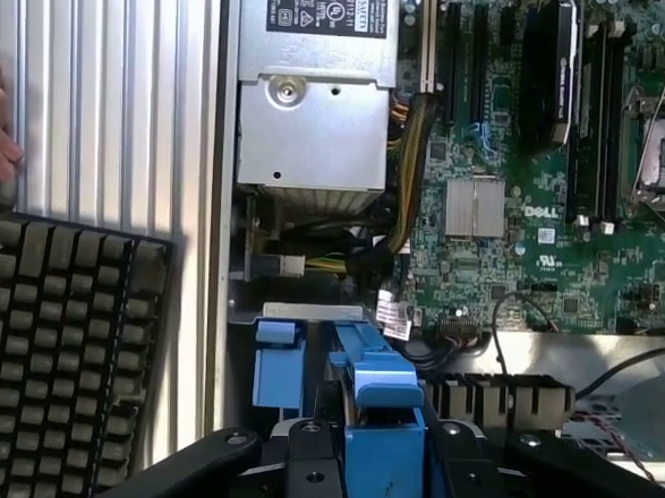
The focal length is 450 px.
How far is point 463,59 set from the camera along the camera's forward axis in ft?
1.110

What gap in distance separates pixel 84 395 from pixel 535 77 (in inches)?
15.38

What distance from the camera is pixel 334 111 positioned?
19.0 cm

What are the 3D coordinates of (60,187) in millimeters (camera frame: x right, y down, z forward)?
(-216, -49, 355)

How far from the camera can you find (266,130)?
0.622 ft

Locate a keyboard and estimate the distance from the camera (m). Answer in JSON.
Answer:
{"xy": [67, 372], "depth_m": 0.324}

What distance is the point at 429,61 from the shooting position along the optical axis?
32.8 cm

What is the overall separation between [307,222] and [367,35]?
121 mm

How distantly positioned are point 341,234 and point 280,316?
0.338 feet

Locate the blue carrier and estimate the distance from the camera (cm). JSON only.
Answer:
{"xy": [383, 429], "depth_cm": 11.1}

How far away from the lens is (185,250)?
1.174ft

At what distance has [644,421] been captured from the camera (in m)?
0.287

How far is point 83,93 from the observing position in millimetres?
356

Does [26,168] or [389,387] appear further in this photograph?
[26,168]

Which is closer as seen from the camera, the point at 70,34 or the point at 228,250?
the point at 228,250

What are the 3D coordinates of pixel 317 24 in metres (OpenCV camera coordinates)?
(-0.006, -0.094, 0.188)

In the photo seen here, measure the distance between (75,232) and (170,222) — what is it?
0.068m

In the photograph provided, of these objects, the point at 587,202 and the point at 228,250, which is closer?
the point at 228,250

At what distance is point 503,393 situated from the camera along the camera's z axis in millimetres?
267
